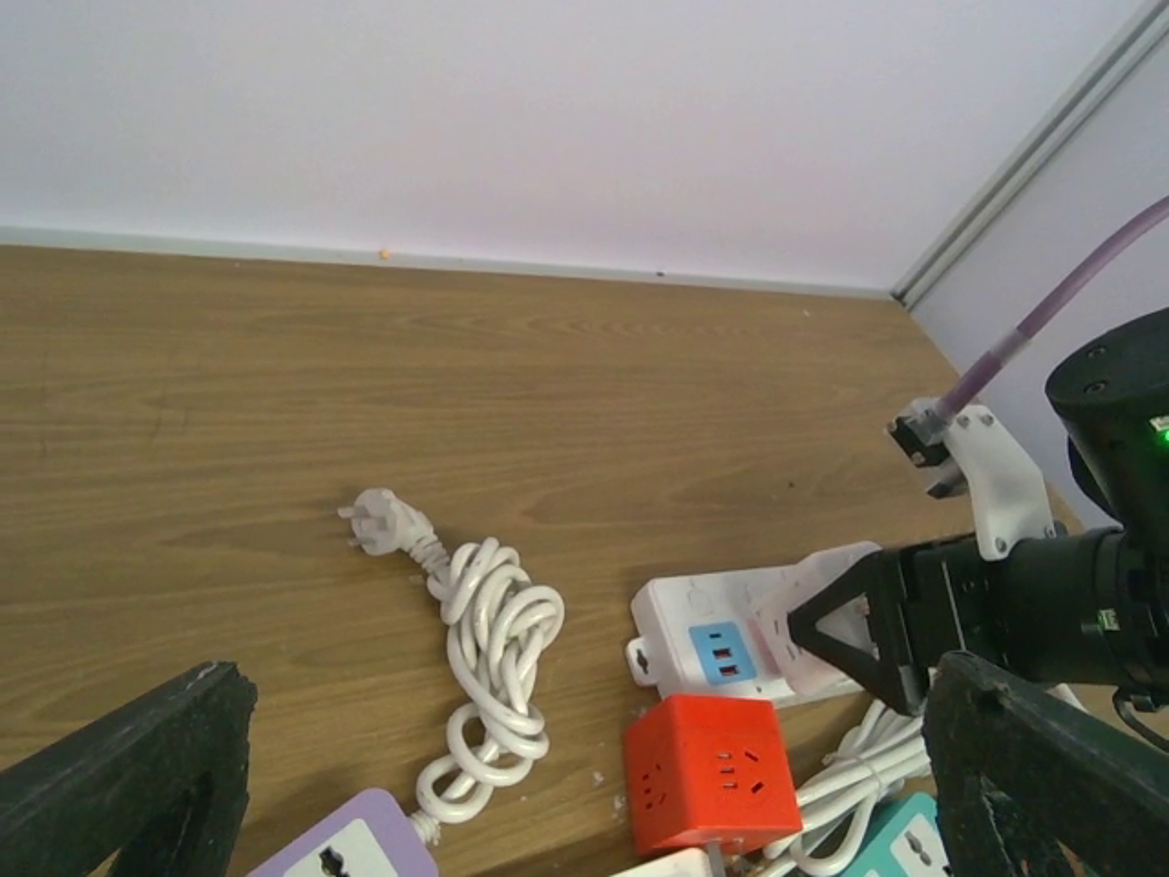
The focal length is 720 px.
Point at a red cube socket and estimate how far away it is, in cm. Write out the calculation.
Location: (707, 775)
Opposite edges: (627, 775), (788, 772)
Span in the image = √((788 − 627)² + (775 − 772)²) = 161 px
True span ≈ 7.6 cm
Depth = focal length × true span / span in the image = 720 × 7.6 / 161 = 34.0 cm
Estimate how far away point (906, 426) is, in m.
0.308
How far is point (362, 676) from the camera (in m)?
0.343
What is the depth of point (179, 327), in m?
0.429
